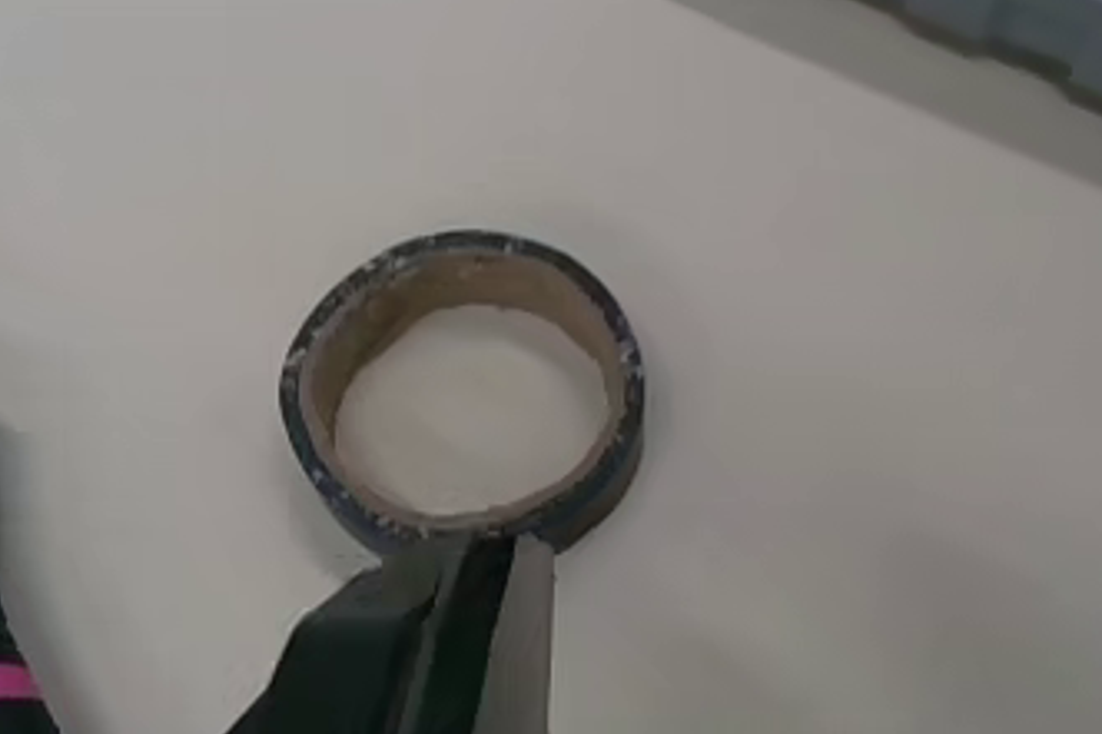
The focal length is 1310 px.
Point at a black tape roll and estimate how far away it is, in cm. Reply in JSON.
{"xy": [416, 280], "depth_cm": 16.0}
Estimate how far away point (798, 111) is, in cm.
18.5
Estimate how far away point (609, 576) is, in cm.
16.0
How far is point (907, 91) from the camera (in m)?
0.187
